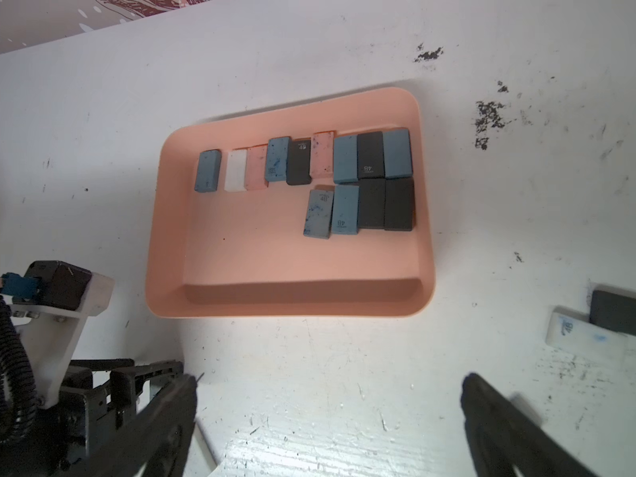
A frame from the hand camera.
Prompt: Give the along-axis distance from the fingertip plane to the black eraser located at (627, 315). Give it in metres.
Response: 0.090

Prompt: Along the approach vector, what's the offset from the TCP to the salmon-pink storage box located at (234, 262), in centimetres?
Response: 18.3

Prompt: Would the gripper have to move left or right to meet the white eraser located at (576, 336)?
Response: right

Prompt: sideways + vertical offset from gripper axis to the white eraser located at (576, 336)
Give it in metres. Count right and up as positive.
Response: [0.184, -0.064]

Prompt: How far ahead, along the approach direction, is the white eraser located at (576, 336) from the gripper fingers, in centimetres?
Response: 8.7

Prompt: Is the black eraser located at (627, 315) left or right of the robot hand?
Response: right

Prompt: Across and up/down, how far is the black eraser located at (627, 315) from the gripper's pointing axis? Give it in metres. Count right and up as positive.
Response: [0.218, -0.048]

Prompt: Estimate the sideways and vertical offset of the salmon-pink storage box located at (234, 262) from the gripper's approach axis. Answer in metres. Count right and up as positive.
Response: [-0.104, -0.065]

